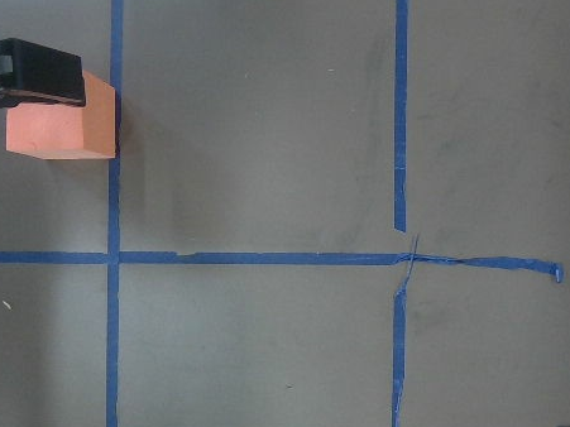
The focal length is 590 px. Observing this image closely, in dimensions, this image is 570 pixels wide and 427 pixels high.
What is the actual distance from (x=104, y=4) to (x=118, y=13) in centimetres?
1.4

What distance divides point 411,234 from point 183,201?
192mm

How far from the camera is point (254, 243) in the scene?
49.2 cm

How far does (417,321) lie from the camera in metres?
0.48

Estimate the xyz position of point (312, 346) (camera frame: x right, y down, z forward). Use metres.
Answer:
(0.023, 0.111, 0.484)

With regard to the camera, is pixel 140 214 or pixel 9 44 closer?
pixel 9 44

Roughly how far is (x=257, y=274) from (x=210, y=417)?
0.13m

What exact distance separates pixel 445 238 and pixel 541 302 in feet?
0.31

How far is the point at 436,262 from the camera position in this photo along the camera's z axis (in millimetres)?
476

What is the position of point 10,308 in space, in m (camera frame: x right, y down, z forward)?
(-0.232, 0.081, 0.512)

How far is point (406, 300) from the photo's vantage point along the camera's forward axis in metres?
0.48

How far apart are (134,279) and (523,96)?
0.36m

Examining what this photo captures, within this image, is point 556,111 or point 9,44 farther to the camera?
point 556,111

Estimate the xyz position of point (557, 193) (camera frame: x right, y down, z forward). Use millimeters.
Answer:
(224, -16, 467)

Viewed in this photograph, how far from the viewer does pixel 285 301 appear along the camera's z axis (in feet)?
1.60

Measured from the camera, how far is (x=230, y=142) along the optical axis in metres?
0.50

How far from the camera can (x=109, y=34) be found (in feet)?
1.68

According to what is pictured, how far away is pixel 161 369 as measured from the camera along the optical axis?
1.629ft

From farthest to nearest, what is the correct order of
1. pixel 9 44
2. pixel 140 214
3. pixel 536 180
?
pixel 140 214 > pixel 536 180 > pixel 9 44

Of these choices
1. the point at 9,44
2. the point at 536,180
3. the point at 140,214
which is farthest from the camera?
the point at 140,214

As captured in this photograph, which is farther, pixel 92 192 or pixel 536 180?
pixel 92 192

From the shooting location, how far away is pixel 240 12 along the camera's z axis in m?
0.50

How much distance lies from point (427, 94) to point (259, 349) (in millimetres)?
254
